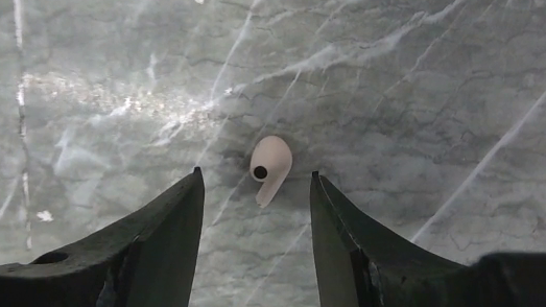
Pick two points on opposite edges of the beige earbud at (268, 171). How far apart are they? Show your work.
True size ~ 1.6 cm
Edges: (250, 160), (283, 180)
Size in the image = sqrt((283 - 250)**2 + (180 - 160)**2) = 39 px
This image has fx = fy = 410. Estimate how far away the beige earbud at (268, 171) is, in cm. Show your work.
Depth = focal length * true size / size in the image = 410 * 1.6 / 39 = 16.8 cm
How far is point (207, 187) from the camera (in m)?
0.173
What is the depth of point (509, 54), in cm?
14.5
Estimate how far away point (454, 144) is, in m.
0.158
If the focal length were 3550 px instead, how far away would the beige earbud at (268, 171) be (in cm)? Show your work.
Depth = focal length * true size / size in the image = 3550 * 1.6 / 39 = 145.6 cm
